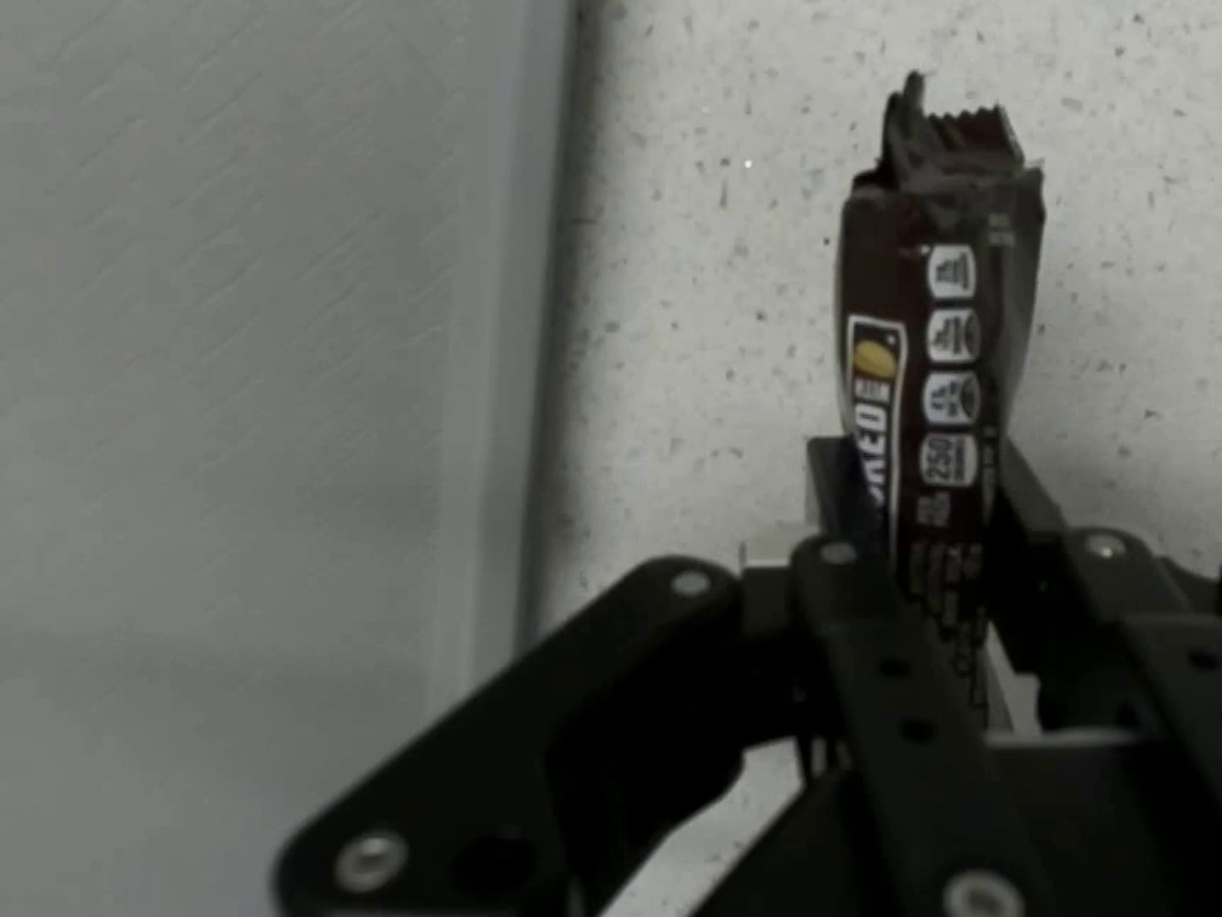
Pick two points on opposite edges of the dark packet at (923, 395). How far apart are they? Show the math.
Physical size ≈ 2.3 cm
Opposite edges: (840, 387), (1010, 405)
Size in pixels = sqrt((1010 - 840)^2 + (405 - 387)^2) = 171 px
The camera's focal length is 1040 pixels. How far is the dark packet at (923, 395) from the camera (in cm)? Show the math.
Depth = focal length * physical size / size in pixels = 1040 * 2.3 / 171 = 14.0 cm
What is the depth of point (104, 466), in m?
0.217
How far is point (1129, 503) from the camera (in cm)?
24.1
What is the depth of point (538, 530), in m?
0.232
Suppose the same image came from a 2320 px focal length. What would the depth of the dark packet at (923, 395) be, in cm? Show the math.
Depth = focal length * physical size / size in pixels = 2320 * 2.3 / 171 = 31.2 cm
